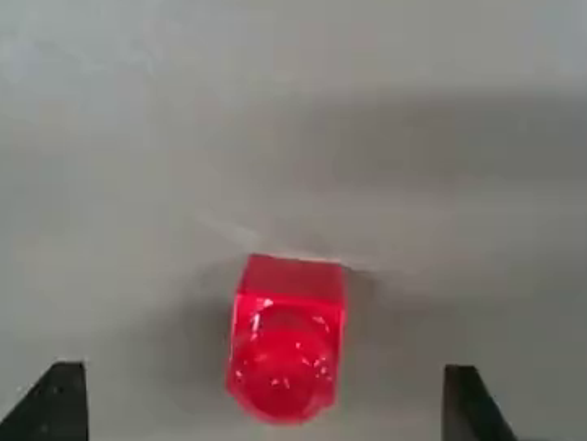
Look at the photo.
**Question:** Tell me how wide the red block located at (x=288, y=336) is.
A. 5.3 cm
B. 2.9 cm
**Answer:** B. 2.9 cm

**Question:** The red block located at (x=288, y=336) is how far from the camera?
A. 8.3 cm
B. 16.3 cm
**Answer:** B. 16.3 cm

